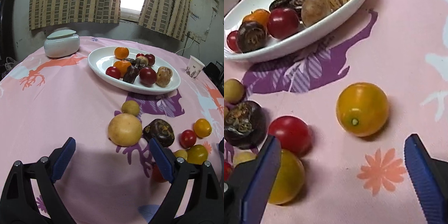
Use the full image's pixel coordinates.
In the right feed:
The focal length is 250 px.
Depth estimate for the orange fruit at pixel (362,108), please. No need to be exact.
Depth: 16 cm.
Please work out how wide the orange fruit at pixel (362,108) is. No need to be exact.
Around 4 cm, I'd say.
